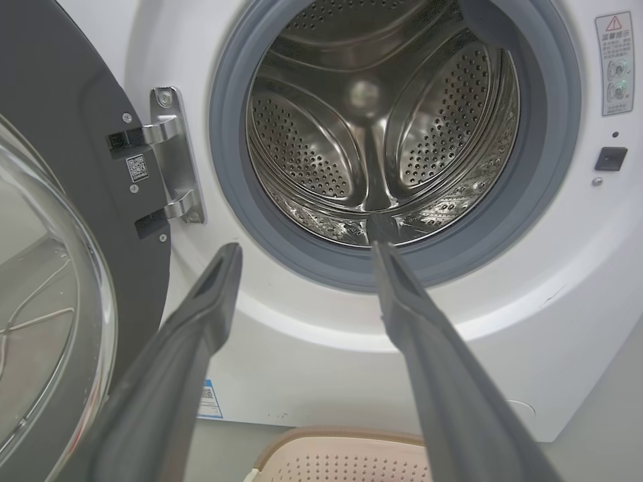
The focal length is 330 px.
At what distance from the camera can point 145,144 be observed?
0.292 meters

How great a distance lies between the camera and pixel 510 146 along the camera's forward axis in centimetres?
35.2

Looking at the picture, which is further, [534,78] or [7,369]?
[534,78]

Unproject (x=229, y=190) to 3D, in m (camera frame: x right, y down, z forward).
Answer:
(-0.100, -0.054, 0.352)

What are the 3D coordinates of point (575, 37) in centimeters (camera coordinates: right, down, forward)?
(20.3, -16.3, 25.7)

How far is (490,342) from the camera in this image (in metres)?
0.415

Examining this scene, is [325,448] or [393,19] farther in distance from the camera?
[393,19]

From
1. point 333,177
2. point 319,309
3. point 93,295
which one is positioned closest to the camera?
point 93,295

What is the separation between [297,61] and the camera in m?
0.611

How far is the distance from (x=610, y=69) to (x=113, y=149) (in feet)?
1.377

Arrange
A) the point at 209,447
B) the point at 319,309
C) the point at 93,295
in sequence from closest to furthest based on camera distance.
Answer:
1. the point at 93,295
2. the point at 319,309
3. the point at 209,447

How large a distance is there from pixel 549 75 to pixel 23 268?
0.423 meters

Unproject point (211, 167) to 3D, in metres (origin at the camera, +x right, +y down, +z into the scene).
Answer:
(-0.116, -0.077, 0.343)

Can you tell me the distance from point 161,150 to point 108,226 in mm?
99

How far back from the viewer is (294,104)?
2.150 ft

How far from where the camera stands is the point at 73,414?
224 mm

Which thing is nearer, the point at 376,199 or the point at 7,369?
the point at 7,369

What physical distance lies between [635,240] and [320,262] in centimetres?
32.4

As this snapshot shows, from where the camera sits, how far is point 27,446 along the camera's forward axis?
0.223 metres

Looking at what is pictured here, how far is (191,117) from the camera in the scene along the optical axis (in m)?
0.316

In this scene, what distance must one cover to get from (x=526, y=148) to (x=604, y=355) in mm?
295

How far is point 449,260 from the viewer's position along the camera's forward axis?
381 mm

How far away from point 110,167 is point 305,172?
50.8 centimetres
